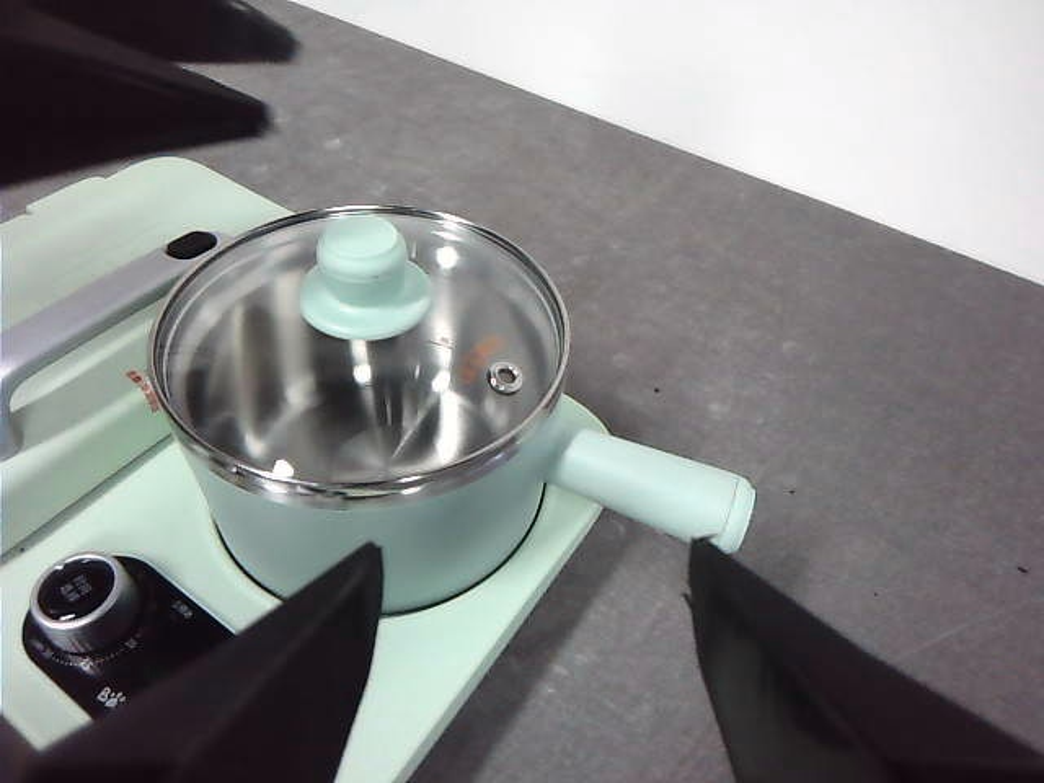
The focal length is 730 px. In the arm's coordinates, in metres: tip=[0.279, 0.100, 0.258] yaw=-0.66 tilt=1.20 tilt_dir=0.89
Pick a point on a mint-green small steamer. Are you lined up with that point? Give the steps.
Mint-green small steamer: at (408, 521)
Going straight down, the gripper lands: below the image
Gap right in the image ≈ -0.040 m
Gap up in the image ≈ 0.086 m
Image right, in the arm's axes = (cos(yaw), sin(yaw)) = (cos(-0.66), sin(-0.66)) = (0.790, -0.613)
Image up, in the arm's axes = (-sin(yaw), cos(yaw)) = (0.613, 0.790)
Move = gap right × image right + gap up × image up = -0.040 × (0.790, -0.613) + 0.086 × (0.613, 0.790) = (0.021, 0.092) m
Goal = tip + move = (0.279, 0.100) + (0.021, 0.092) = (0.300, 0.192) m
Length of the move = √(0.021² + 0.092²) = 0.094 m
Lined up (within 0.02 m)? 0.094 ≥ 0.02, so no
